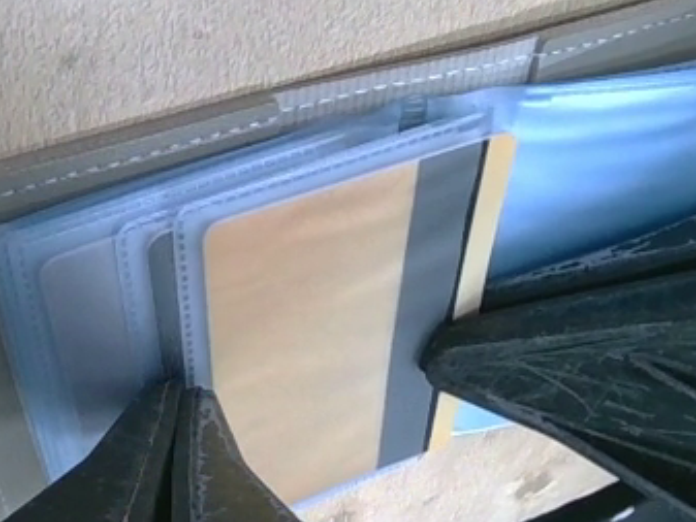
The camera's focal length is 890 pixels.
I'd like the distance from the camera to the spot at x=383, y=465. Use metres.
0.197 metres
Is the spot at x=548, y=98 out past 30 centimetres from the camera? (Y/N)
N
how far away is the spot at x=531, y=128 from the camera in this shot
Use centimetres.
15.1 centimetres
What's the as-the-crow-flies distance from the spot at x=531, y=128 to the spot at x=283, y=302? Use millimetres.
50 millimetres
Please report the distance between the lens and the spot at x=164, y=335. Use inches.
5.5 inches
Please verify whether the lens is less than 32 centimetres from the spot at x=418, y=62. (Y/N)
Y
